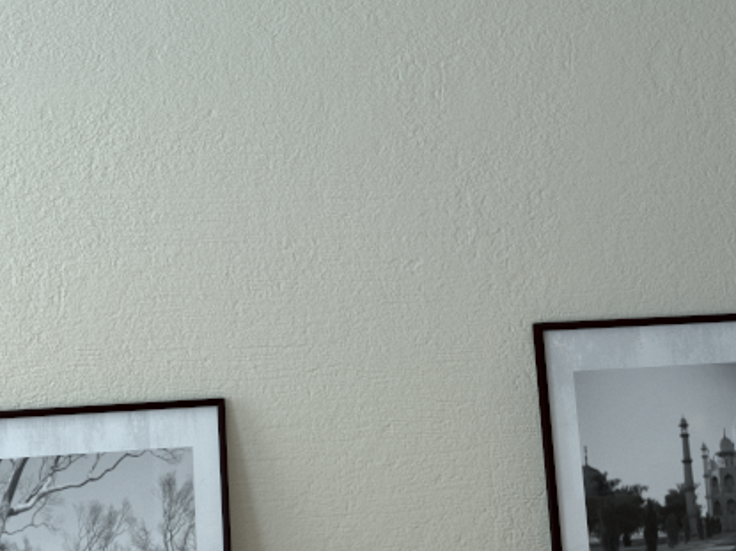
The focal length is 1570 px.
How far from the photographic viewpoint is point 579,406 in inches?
163

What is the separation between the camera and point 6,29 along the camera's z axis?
396cm

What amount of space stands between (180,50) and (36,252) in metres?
0.62

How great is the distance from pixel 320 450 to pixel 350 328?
1.05ft

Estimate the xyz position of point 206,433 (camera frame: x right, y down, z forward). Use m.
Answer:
(-0.40, 0.39, 4.00)

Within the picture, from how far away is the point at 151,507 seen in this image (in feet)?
13.0

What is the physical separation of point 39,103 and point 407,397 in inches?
46.7

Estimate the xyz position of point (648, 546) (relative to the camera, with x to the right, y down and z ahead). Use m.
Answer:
(0.73, 0.71, 4.10)

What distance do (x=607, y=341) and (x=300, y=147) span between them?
3.16 feet

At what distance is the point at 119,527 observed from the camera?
3931 millimetres

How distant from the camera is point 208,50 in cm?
404

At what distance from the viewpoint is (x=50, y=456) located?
3934mm

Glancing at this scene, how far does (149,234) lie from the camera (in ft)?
13.2

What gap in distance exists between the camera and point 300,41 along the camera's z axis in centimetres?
408

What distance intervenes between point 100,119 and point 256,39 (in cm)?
44

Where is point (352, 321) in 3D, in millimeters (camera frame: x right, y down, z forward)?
(-39, 118, 4096)

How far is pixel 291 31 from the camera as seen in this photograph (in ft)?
13.4

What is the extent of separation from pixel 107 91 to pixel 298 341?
31.1 inches
